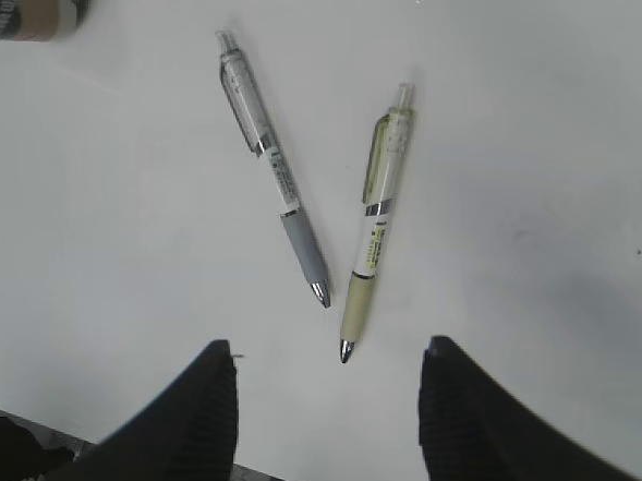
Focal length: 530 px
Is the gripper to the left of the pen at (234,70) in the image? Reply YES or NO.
NO

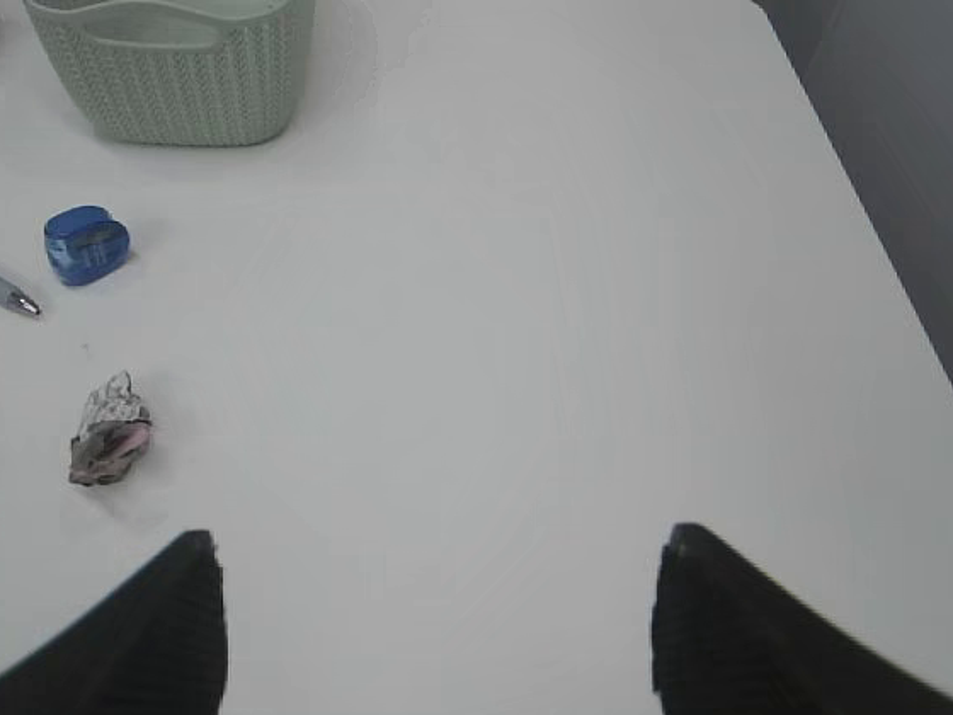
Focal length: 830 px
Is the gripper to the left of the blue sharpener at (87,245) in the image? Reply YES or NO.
NO

